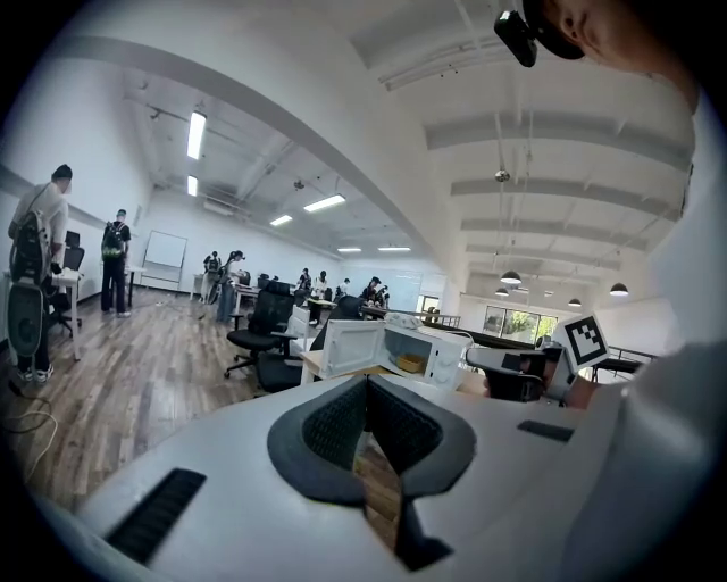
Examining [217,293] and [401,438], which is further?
[217,293]

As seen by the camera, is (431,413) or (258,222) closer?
(431,413)

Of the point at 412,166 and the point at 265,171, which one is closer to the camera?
the point at 412,166

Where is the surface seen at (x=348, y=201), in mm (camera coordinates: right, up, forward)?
(-405, 2232, 3974)

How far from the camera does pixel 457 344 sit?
2.075 feet

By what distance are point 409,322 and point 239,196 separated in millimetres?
5731

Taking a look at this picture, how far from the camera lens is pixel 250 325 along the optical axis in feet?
6.006

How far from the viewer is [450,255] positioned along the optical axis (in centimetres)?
385.7

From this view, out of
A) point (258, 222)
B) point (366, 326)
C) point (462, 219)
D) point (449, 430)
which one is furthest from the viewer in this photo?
point (258, 222)

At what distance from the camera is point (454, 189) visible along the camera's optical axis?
3.036 metres

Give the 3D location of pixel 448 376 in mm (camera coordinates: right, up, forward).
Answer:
(344, -351, 624)

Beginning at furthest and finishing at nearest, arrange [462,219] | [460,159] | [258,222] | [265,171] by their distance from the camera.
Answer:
[258,222] > [462,219] > [265,171] > [460,159]

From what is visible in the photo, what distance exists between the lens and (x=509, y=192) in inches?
96.56

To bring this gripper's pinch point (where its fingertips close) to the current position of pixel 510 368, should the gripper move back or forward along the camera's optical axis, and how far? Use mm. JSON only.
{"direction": "forward", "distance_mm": 46}

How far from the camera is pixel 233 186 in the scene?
11.443 ft

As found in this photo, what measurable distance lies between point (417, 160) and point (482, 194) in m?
1.858

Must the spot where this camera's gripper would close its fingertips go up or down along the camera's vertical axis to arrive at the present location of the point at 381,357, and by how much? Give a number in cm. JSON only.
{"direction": "down", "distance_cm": 32.0}

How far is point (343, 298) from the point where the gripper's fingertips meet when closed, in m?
1.478

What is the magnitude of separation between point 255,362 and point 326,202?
3041mm

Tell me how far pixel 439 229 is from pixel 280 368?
128.60 inches

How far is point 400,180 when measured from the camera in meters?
1.807

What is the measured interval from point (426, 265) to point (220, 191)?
21.249 ft

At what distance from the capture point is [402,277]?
211.59 inches

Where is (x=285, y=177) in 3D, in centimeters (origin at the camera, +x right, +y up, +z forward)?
(-174.9, 252.8, 321.9)

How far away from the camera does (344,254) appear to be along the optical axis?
5.697 metres

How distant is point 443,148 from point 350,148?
6.112 feet

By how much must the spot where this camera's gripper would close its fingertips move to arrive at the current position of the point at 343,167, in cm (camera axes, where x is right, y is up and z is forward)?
(-19.1, 114.3, 120.5)
